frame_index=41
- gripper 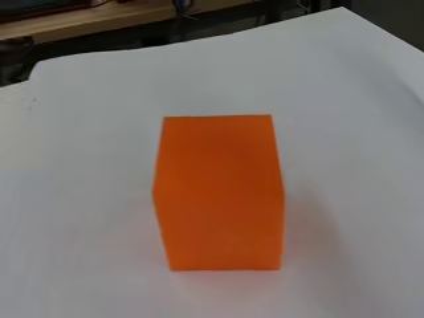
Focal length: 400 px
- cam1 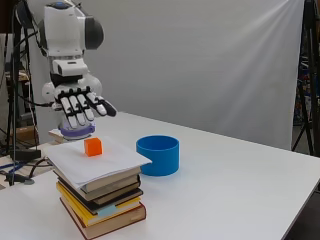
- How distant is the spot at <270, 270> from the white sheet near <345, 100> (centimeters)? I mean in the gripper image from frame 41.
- Roughly 23.9 cm
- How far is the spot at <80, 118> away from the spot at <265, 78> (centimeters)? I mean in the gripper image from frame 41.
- Roughly 22.6 cm
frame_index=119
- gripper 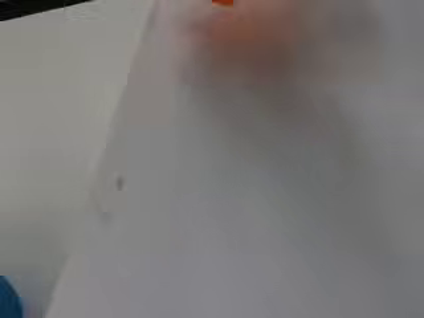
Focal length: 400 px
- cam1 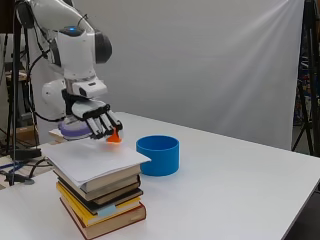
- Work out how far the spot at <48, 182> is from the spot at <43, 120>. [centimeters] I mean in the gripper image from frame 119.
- Roughly 8.2 cm
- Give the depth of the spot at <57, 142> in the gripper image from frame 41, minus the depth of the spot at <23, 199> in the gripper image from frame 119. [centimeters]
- 12.6 cm
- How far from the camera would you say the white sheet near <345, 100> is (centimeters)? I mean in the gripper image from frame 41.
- Roughly 45.3 cm
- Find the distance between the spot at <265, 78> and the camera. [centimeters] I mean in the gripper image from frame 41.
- Roughly 49.8 cm
